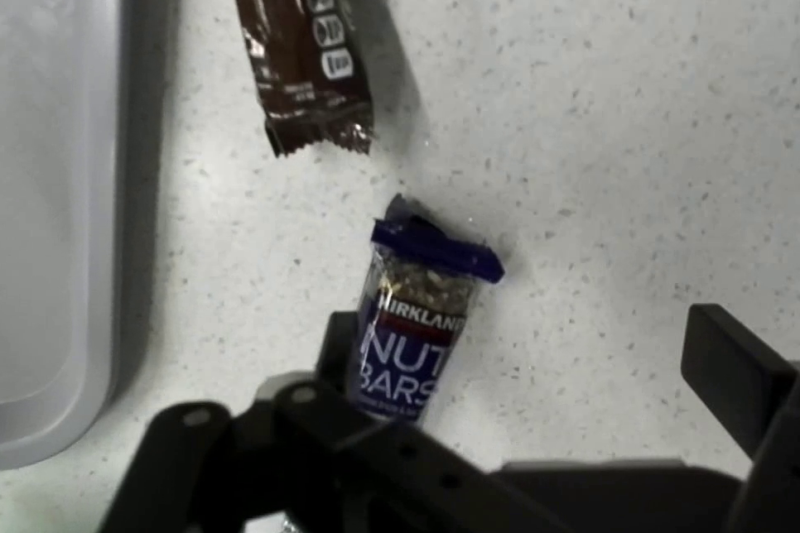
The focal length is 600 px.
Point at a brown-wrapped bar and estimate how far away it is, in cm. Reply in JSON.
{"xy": [308, 63], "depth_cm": 17.0}
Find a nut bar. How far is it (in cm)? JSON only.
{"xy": [411, 337], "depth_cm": 20.3}
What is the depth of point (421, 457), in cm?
8.8
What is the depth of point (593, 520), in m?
0.082
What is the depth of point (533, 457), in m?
0.247
